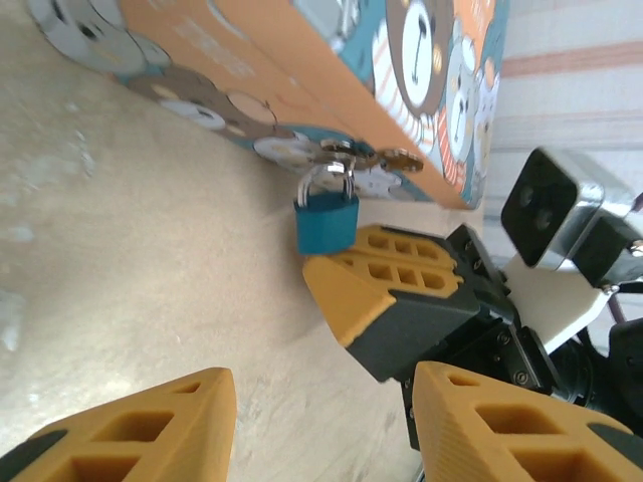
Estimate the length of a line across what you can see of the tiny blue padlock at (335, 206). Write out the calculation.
Actual size: about 2.4 cm
Opposite edges: (296, 210), (358, 205)
Apparent size = sqrt((358 - 296)^2 + (210 - 205)^2) = 62 px
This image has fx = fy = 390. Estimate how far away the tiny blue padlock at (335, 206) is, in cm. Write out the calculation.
Depth = focal length * actual size / apparent size = 390 * 2.4 / 62 = 15.1 cm
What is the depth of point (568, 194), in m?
0.147
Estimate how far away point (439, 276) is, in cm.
17.1
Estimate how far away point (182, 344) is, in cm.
14.0
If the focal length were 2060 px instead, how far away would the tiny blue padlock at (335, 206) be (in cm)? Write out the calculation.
Depth = focal length * actual size / apparent size = 2060 * 2.4 / 62 = 79.7 cm
